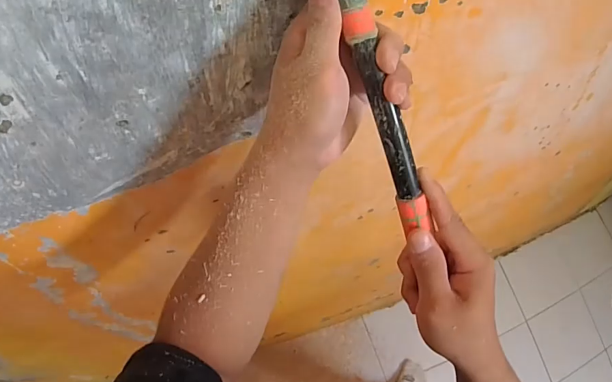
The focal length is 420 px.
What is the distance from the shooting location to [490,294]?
29.7 centimetres

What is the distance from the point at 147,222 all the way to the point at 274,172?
267mm

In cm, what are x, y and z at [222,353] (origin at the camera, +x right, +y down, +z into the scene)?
(-7.4, 14.7, 35.2)

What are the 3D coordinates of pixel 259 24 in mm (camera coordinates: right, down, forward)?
(-34, -123, 293)

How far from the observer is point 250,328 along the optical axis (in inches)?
13.98

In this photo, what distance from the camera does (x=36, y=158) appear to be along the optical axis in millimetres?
322

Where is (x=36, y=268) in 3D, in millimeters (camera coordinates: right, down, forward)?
(-374, 113, 492)

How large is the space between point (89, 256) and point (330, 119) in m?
0.426

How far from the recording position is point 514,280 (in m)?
1.517

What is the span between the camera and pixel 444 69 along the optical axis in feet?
1.370

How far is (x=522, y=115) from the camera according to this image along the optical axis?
589 mm

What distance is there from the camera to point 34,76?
251 mm

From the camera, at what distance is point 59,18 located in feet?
0.729

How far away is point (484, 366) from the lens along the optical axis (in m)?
0.293
